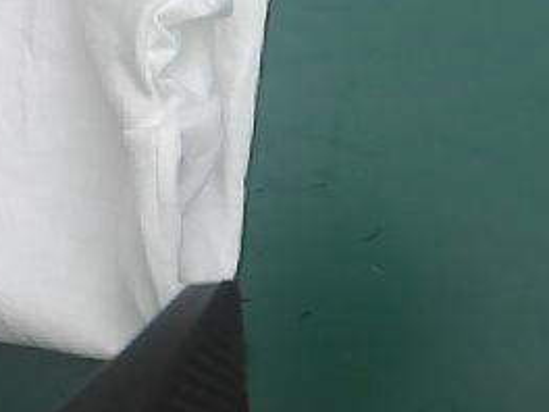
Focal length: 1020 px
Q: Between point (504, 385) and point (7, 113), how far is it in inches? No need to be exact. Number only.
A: 7
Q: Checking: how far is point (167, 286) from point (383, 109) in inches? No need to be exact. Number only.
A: 4
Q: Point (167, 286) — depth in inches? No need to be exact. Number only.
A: 12
